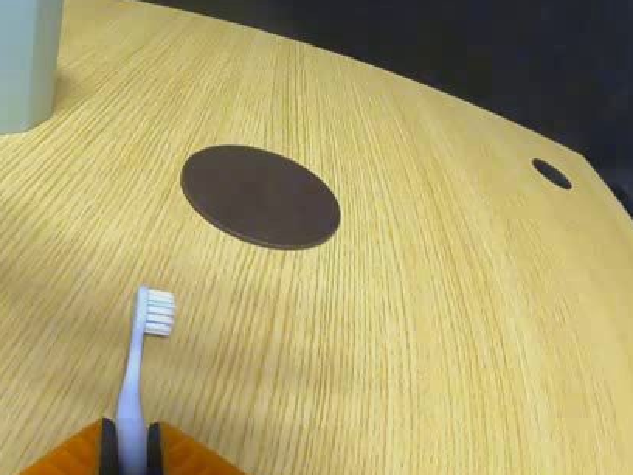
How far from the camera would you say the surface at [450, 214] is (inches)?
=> approx. 12.9 in
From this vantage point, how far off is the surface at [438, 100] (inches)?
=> approx. 21.1 in
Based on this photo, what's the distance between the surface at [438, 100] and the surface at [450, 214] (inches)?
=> approx. 10.4 in
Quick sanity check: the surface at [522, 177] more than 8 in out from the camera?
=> yes
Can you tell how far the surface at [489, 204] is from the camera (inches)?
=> approx. 14.4 in
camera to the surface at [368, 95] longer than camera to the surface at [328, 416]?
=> yes
